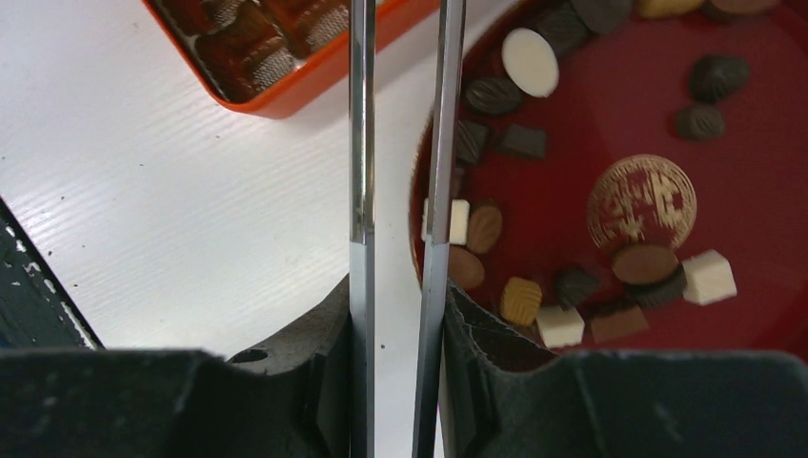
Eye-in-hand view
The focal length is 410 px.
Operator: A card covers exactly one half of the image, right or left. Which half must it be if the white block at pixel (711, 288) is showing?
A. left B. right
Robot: A
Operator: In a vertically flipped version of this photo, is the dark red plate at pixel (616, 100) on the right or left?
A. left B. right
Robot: B
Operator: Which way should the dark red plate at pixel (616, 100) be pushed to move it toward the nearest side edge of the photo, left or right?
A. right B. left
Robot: A
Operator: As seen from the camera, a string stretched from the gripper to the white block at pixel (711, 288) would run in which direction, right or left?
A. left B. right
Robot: B
